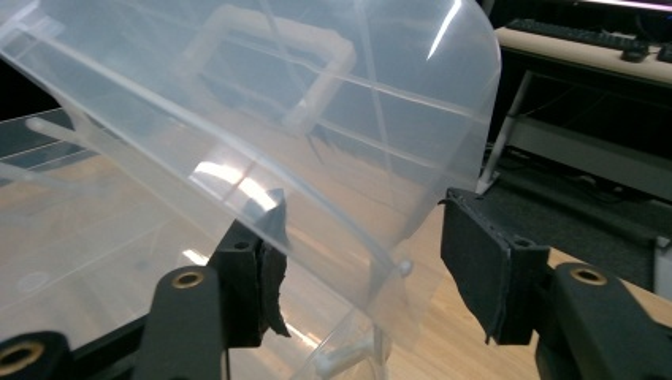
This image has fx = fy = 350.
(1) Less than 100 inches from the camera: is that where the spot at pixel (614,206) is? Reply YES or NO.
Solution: YES
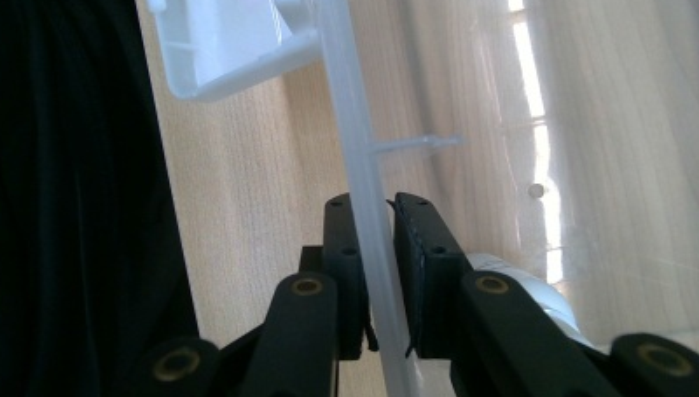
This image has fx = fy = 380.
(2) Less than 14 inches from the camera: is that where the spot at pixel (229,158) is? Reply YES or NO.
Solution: YES
